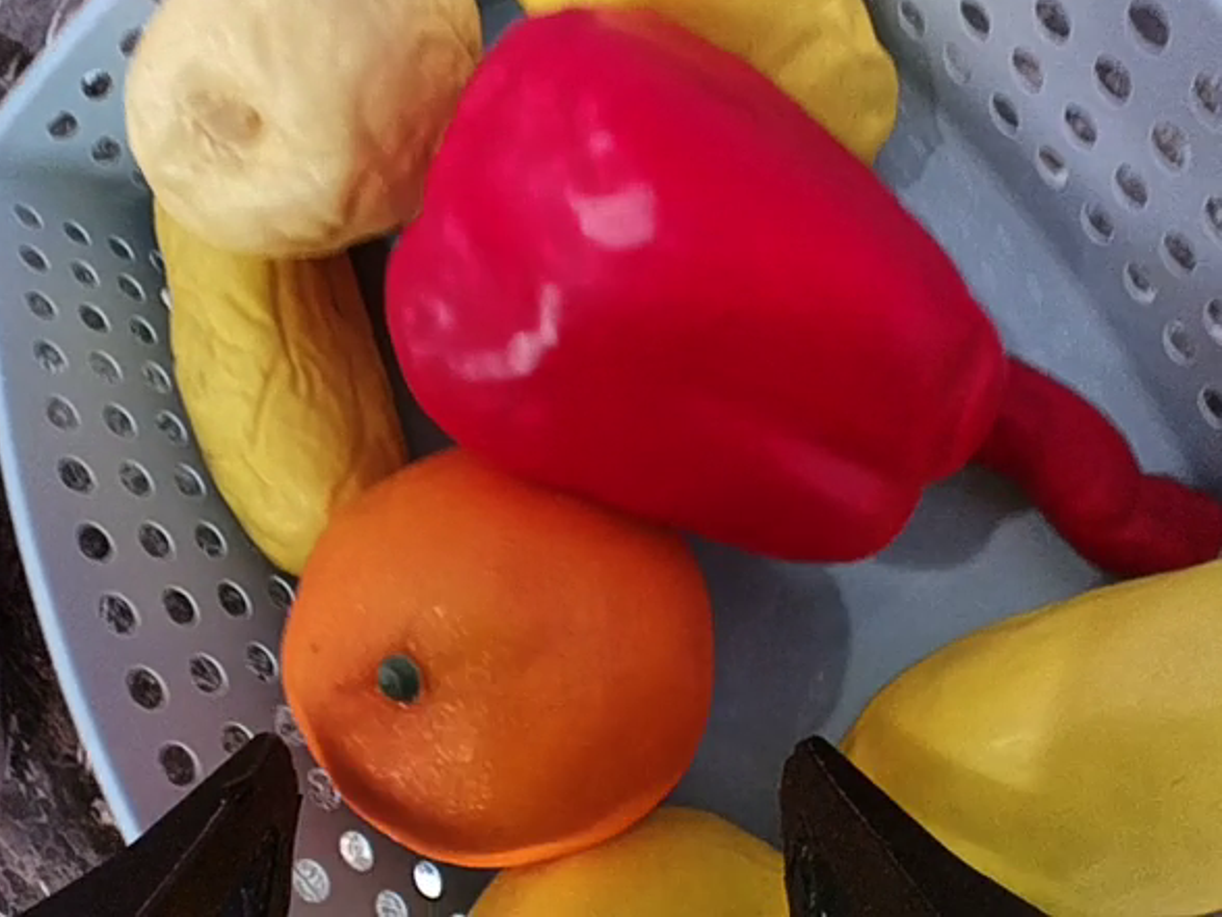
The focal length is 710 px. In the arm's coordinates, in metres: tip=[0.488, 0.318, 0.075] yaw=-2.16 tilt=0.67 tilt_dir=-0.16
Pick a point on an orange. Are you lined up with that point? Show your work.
Orange: at (495, 660)
Going straight down, the gripper lands at: (540, 780)
Gap right in the image ≈ -0.004 m
Gap up in the image ≈ 0.020 m
Image right, in the arm's axes = (cos(yaw), sin(yaw)) = (cos(-2.16), sin(-2.16)) = (-0.556, -0.831)
Image up, in the arm's axes = (-sin(yaw), cos(yaw)) = (0.831, -0.556)
Move = gap right * image right + gap up * image up = -0.004 * (-0.556, -0.831) + 0.020 * (0.831, -0.556) = (0.019, -0.008) m
Goal = tip + move = (0.488, 0.318) + (0.019, -0.008) = (0.507, 0.310) m
Distance to move = sqrt(0.019^2 + (-0.008)^2) = 0.021 m
Lined up (within 0.02 m)? 0.021 >= 0.02, so no
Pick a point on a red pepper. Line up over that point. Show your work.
Red pepper: at (701, 294)
Going straight down, the gripper lands at: (540, 780)
Gap right in the image ≈ 0.025 m
Gap up in the image ≈ 0.064 m
Image right, in the arm's axes = (cos(yaw), sin(yaw)) = (cos(-2.16), sin(-2.16)) = (-0.556, -0.831)
Image up, in the arm's axes = (-sin(yaw), cos(yaw)) = (0.831, -0.556)
Move = gap right * image right + gap up * image up = 0.025 * (-0.556, -0.831) + 0.064 * (0.831, -0.556) = (0.039, -0.056) m
Goal = tip + move = (0.488, 0.318) + (0.039, -0.056) = (0.527, 0.262) m
Distance to move = sqrt(0.039^2 + (-0.056)^2) = 0.068 m
Lined up before the move (within 0.02 m)? 0.068 >= 0.02, so no
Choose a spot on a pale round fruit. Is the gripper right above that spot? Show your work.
Pale round fruit: at (298, 75)
Going straight down, the gripper lands at: (540, 780)
Gap right in the image ≈ -0.034 m
Gap up in the image ≈ 0.108 m
Image right, in the arm's axes = (cos(yaw), sin(yaw)) = (cos(-2.16), sin(-2.16)) = (-0.556, -0.831)
Image up, in the arm's axes = (-sin(yaw), cos(yaw)) = (0.831, -0.556)
Move = gap right * image right + gap up * image up = -0.034 * (-0.556, -0.831) + 0.108 * (0.831, -0.556) = (0.109, -0.032) m
Goal = tip + move = (0.488, 0.318) + (0.109, -0.032) = (0.597, 0.286) m
Distance to move = sqrt(0.109^2 + (-0.032)^2) = 0.114 m
Lined up (within 0.02 m)? 0.114 >= 0.02, so no
